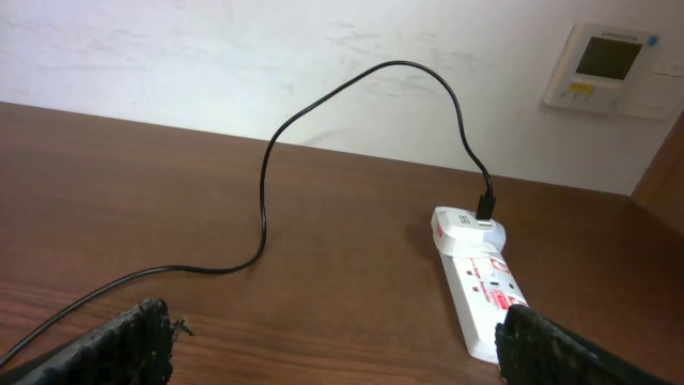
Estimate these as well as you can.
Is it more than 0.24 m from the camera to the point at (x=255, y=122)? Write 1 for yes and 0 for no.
1
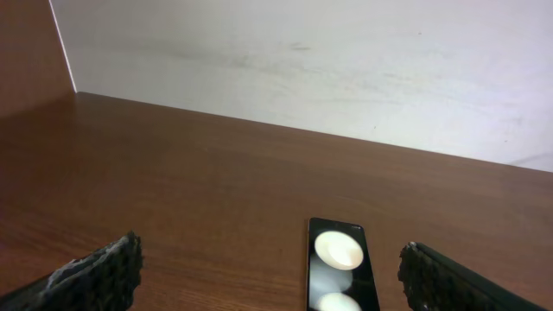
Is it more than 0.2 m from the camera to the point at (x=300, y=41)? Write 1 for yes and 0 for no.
1
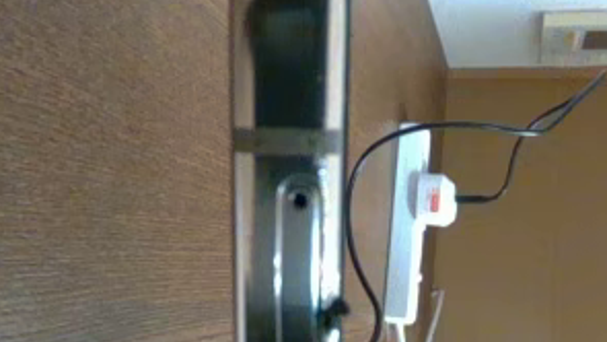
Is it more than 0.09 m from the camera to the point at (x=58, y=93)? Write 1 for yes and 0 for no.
1
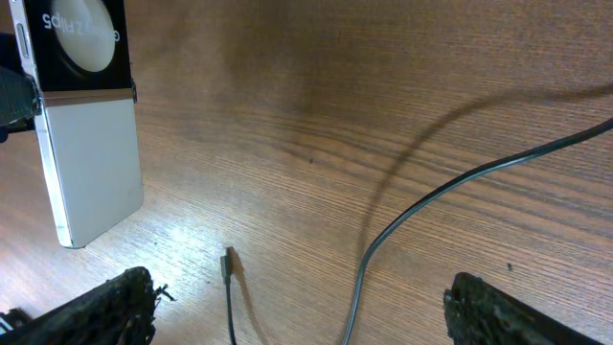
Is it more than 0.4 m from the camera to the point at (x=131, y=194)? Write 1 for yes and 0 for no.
0
